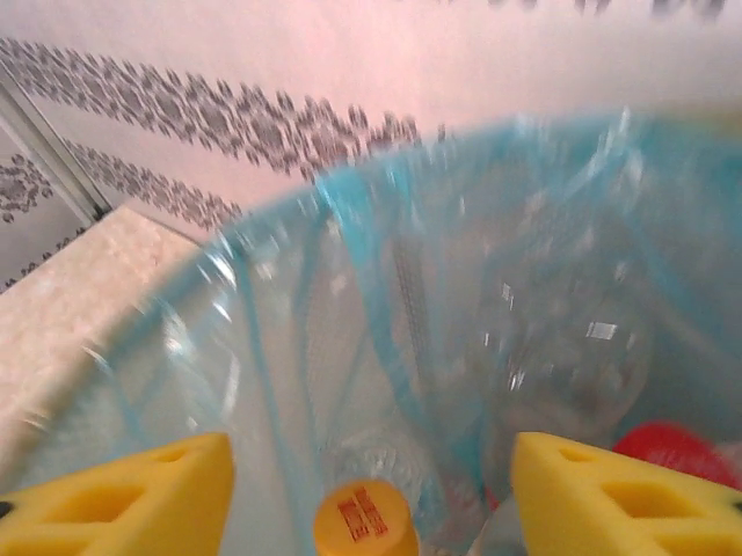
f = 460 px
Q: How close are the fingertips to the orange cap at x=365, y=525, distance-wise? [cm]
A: I estimate 5.4 centimetres.
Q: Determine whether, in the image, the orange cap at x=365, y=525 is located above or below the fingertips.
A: In the image, the orange cap at x=365, y=525 is below the fingertips.
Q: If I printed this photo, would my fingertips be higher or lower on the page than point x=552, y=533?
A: In the photo, the fingertips appear higher than point x=552, y=533.
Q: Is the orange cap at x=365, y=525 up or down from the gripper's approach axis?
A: Move the gripper down.
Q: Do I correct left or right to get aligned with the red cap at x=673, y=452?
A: Hmm, right.
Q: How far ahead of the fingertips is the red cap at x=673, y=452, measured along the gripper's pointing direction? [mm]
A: Approx. 21 millimetres.
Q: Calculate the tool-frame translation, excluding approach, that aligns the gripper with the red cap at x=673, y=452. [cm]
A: Go 8.1 centimetres to the right and 2.2 centimetres down.
